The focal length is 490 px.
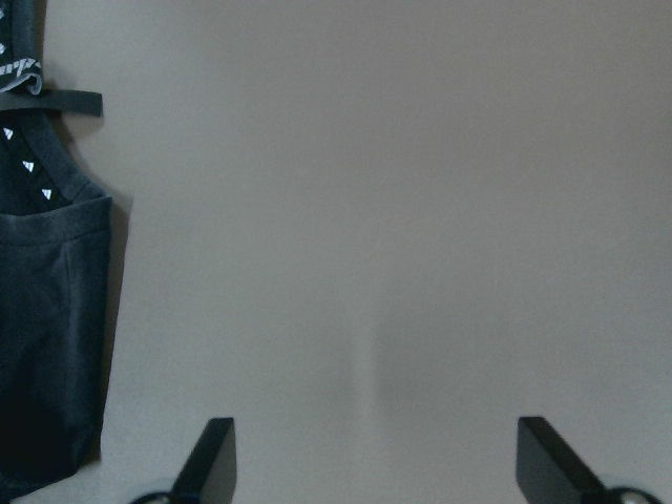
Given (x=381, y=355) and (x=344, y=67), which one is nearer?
(x=381, y=355)

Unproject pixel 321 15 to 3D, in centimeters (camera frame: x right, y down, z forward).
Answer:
(-0.9, -14.2, 29.2)

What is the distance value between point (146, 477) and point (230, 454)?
0.365 ft

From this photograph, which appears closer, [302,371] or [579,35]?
[302,371]

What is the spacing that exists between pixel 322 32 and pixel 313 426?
0.722ft

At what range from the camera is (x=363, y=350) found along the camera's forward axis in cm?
22.1

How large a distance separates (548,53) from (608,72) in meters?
0.033

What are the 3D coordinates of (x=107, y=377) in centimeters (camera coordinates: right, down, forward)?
(-11.2, 6.2, 23.7)

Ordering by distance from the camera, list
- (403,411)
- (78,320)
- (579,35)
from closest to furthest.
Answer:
(403,411)
(78,320)
(579,35)

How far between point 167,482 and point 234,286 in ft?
0.300

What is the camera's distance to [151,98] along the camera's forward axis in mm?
280

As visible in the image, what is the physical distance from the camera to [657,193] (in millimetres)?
232

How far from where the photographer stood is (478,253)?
0.761 ft

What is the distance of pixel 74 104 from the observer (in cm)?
28.2

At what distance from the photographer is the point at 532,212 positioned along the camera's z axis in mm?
236

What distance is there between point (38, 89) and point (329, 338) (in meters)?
0.224

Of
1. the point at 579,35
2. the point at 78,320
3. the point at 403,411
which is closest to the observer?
the point at 403,411

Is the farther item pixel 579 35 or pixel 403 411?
pixel 579 35

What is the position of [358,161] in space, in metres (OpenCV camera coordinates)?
(0.011, -0.047, 0.255)

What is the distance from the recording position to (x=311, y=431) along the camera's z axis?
0.697ft

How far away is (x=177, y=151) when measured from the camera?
266mm

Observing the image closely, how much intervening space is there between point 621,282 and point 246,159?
0.635 feet

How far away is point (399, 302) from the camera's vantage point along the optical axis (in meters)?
0.227
